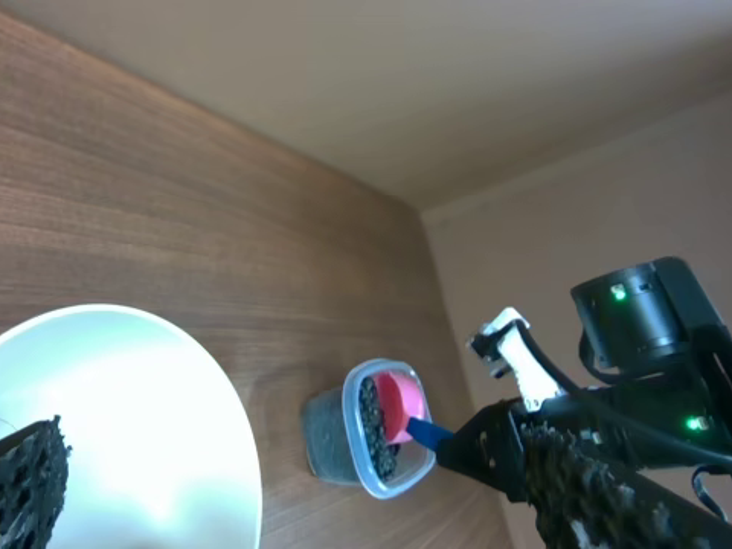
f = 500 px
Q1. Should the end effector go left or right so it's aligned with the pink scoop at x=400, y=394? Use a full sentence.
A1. The side of the gripper that the pink scoop at x=400, y=394 is on is the right.

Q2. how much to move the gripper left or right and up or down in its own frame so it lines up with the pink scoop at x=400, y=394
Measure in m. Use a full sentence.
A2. To center the pink scoop at x=400, y=394 on the tool axis, the gripper moves 0.094 m to the right and 0.258 m down.

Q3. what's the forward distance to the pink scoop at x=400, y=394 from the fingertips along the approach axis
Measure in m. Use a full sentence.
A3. The axial distance from the jaws to the pink scoop at x=400, y=394 is 0.330 m.

